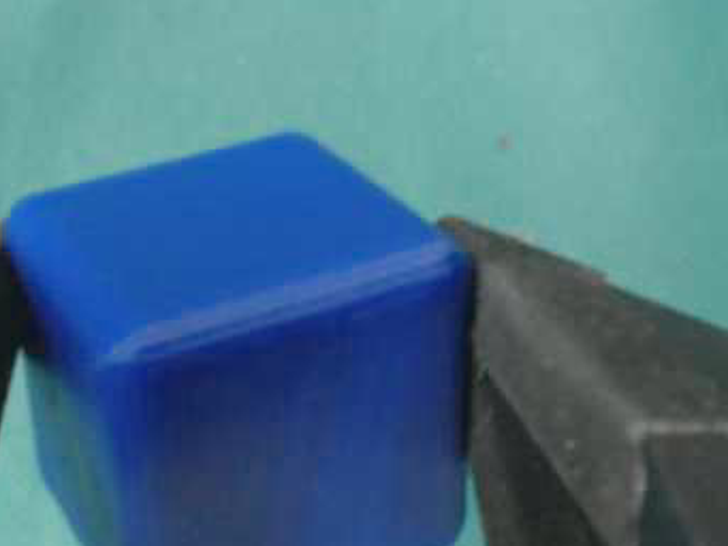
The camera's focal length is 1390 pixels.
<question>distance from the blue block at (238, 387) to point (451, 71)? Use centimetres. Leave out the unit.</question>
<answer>15.8</answer>
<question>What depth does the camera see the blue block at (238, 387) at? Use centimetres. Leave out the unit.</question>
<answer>12.8</answer>
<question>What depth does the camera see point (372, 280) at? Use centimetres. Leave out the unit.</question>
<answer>13.2</answer>
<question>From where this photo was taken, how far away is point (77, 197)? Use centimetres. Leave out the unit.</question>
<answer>14.7</answer>
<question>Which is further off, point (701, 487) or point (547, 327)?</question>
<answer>point (547, 327)</answer>
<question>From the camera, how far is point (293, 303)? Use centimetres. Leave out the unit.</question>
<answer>12.9</answer>
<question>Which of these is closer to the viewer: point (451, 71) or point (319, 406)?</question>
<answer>point (319, 406)</answer>
